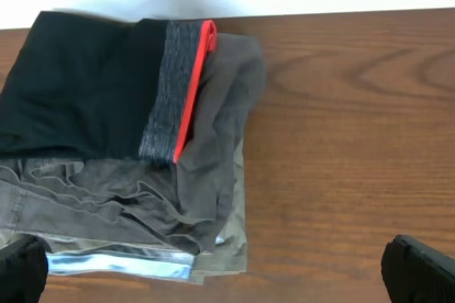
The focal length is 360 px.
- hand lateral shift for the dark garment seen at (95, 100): 13cm to the left
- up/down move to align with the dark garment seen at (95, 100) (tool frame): 7cm down
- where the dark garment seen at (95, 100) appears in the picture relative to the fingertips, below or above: above
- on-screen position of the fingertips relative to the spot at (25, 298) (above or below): above
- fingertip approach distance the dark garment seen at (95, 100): 29cm
